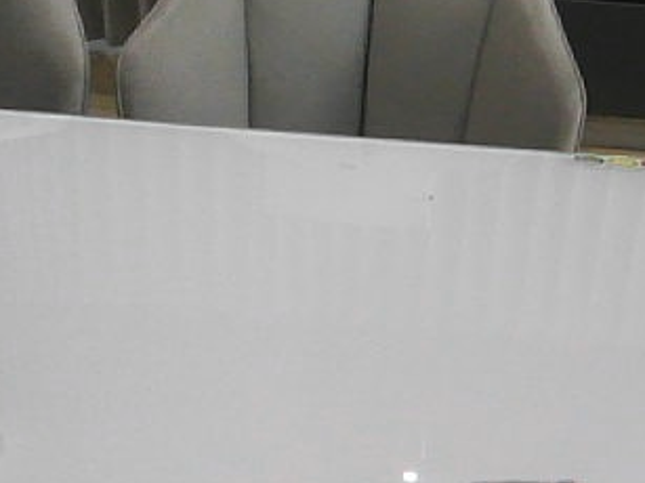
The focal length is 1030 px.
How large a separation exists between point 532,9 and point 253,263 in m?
0.55

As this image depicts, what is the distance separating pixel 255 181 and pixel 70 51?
38.9 cm

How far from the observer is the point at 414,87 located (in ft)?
3.69

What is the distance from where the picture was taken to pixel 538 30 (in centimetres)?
103.2

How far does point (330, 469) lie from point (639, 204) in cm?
41.0

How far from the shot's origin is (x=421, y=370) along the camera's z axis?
1.710 feet

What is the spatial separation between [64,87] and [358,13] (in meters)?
0.32

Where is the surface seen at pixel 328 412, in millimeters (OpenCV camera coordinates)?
(3, 80, 482)

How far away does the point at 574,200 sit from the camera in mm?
758

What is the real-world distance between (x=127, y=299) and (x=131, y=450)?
0.15 metres

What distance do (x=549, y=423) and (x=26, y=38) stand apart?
0.78 meters

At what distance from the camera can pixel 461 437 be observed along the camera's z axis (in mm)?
466

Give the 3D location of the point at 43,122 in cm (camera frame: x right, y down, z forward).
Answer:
(-22.4, -9.5, 86.9)

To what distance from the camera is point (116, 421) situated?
1.541 feet

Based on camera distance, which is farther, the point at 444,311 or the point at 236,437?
the point at 444,311

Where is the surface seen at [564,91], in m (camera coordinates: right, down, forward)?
(0.236, -0.147, 1.001)

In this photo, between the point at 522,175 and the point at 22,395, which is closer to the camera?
the point at 22,395

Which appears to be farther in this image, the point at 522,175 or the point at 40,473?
the point at 522,175

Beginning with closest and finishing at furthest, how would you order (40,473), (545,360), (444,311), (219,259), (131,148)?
(40,473), (545,360), (444,311), (219,259), (131,148)

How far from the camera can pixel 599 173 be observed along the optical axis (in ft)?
2.67

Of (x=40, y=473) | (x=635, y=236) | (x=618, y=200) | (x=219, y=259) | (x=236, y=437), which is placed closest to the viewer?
(x=40, y=473)

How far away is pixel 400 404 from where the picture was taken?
491 millimetres

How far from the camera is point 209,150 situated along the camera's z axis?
82.2cm
